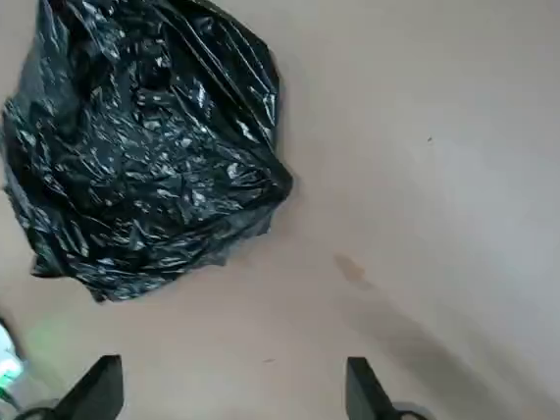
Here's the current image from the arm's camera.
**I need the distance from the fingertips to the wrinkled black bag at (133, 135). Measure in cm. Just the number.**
38.0

